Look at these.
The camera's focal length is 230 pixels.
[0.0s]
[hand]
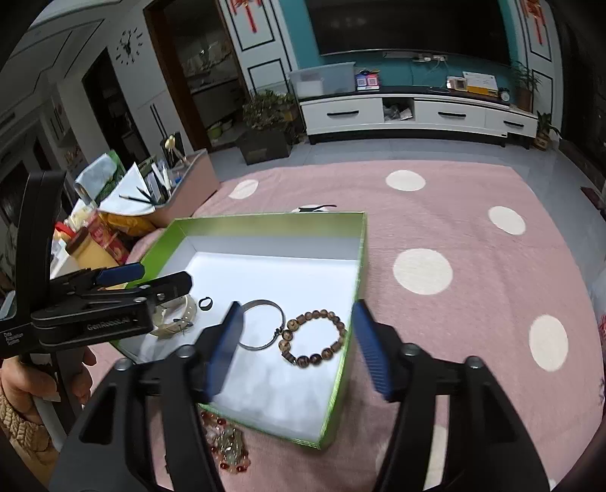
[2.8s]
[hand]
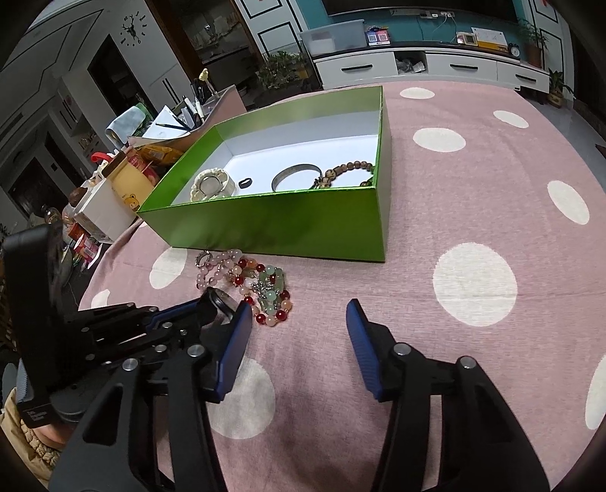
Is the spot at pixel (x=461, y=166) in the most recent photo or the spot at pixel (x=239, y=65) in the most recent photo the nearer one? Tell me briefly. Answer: The spot at pixel (x=461, y=166) in the most recent photo, it seems.
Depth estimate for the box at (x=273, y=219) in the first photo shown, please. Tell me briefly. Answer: I'd estimate 0.261 m.
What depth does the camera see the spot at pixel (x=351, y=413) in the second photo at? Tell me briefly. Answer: I'd estimate 0.114 m.
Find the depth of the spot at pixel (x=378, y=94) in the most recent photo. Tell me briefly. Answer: I'd estimate 0.227 m.
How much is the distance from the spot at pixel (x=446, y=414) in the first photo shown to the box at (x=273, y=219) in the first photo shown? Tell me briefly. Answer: Approximately 0.267 m.
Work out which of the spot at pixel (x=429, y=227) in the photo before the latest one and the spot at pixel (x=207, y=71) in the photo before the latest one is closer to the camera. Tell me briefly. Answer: The spot at pixel (x=429, y=227) in the photo before the latest one is closer.
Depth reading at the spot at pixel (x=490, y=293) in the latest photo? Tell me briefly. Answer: The camera is 0.122 m from the spot at pixel (x=490, y=293) in the latest photo.
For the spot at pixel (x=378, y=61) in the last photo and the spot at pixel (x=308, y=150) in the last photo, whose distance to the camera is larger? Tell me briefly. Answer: It would be the spot at pixel (x=378, y=61) in the last photo.
